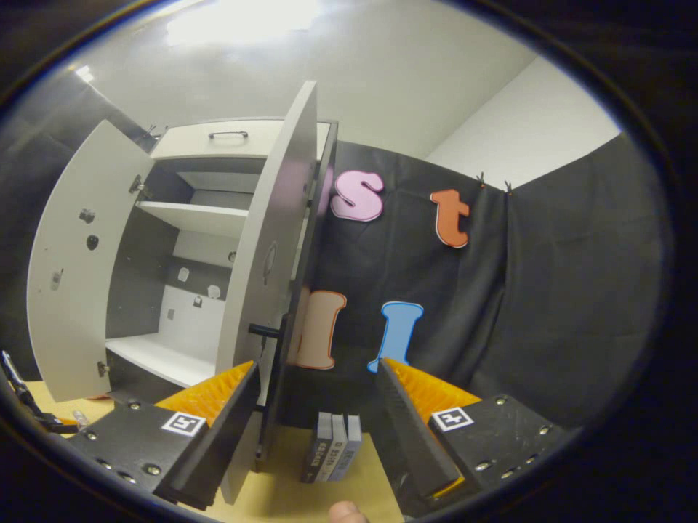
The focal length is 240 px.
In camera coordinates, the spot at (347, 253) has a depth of 75cm.
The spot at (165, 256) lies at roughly 60cm from the camera.
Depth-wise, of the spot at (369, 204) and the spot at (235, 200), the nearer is the spot at (235, 200).
